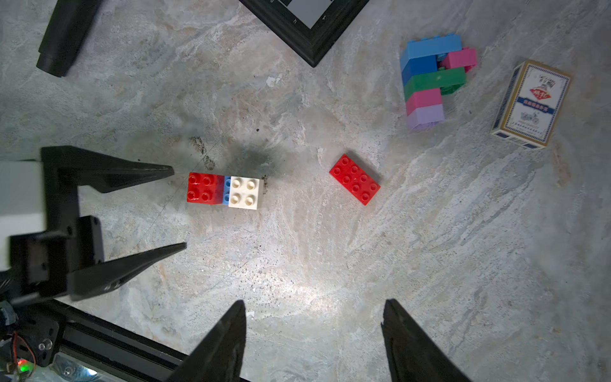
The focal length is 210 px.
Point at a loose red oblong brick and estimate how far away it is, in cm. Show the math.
Location: (354, 180)
Opposite edges: (336, 162), (373, 196)
Span in the image = √((373 − 336)² + (196 − 162)²) = 50 px
Real span ≈ 6.3 cm
Depth = focal length × real span / span in the image = 210 × 6.3 / 50 = 26.5 cm
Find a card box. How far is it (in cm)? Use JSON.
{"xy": [530, 104], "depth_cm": 26.6}
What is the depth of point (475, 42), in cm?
29.3
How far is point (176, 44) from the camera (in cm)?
31.4
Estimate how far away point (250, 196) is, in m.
0.241
